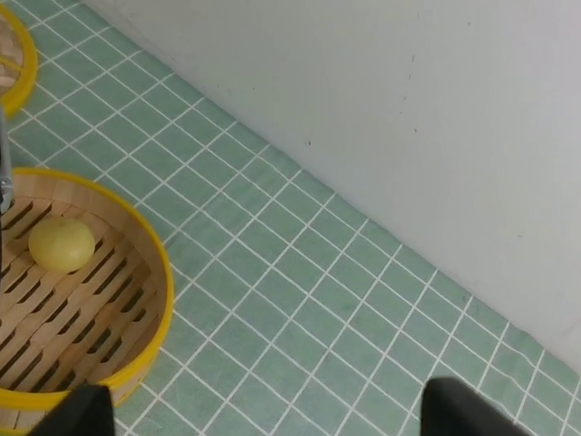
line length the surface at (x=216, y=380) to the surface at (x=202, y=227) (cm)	17.8
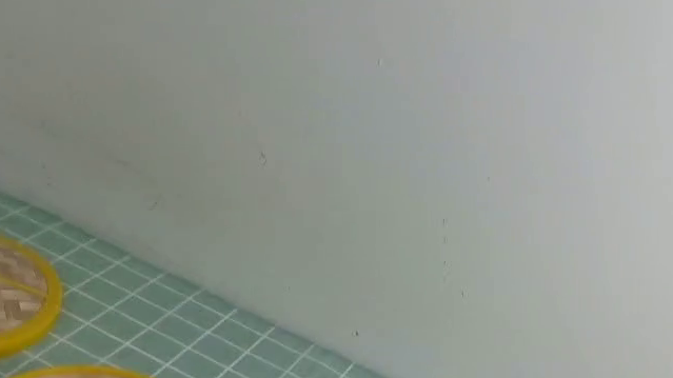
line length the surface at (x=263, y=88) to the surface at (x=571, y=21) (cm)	31.0
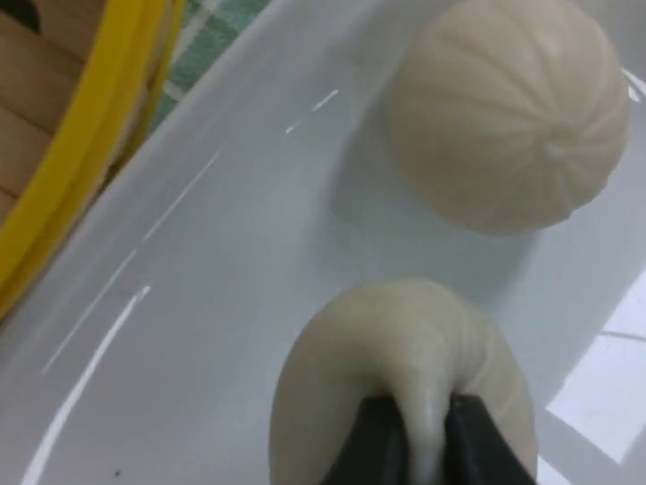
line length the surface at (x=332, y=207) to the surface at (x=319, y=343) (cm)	7.0
